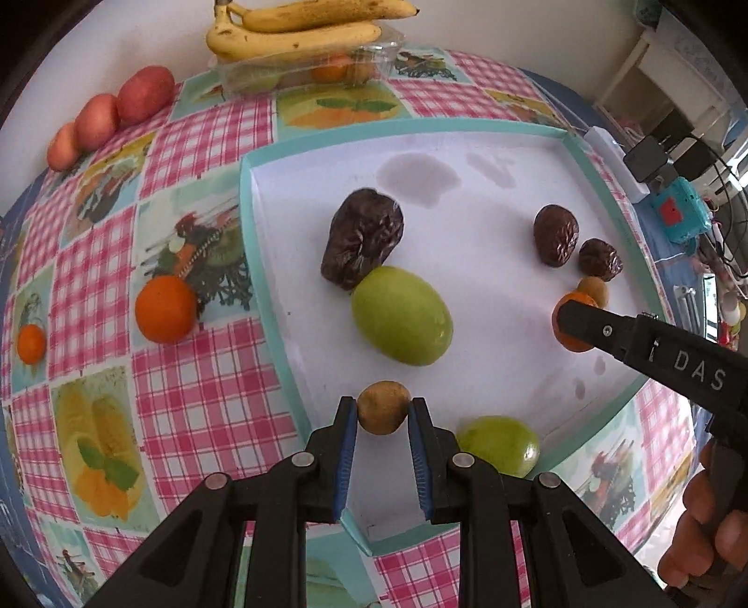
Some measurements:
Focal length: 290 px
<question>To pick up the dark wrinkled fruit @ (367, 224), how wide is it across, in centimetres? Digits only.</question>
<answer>3.5</answer>
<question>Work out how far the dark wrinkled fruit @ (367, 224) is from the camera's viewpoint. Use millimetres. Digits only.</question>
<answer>136</answer>
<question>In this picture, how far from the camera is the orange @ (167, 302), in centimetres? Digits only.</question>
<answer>12.2</answer>
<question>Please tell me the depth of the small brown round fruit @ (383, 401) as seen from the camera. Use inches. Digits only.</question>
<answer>4.8</answer>
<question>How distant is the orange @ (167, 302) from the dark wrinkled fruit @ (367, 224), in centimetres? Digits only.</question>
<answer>11.4</answer>
